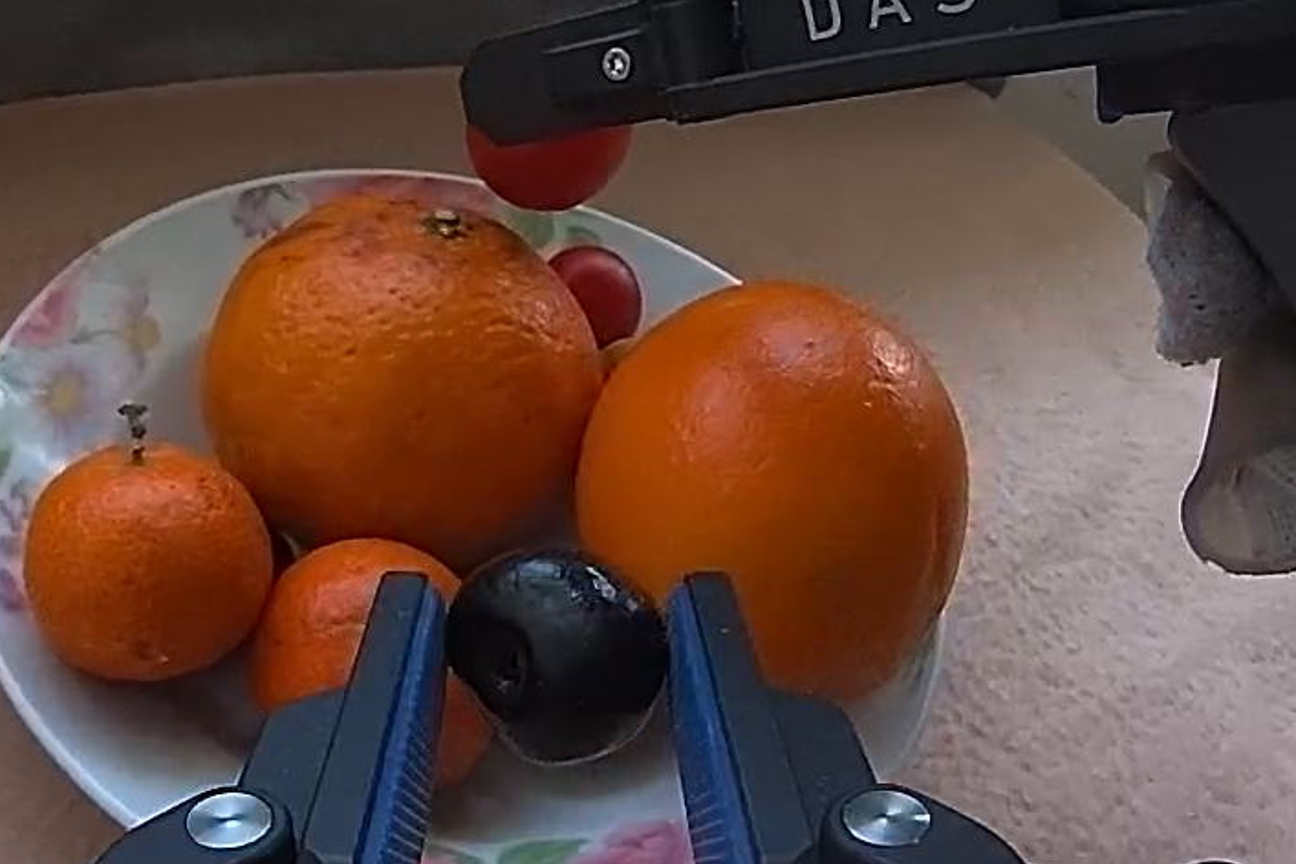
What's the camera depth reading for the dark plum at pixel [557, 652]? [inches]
4.6 in.
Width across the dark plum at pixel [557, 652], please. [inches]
1.0 in.
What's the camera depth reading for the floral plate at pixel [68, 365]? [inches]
7.7 in.
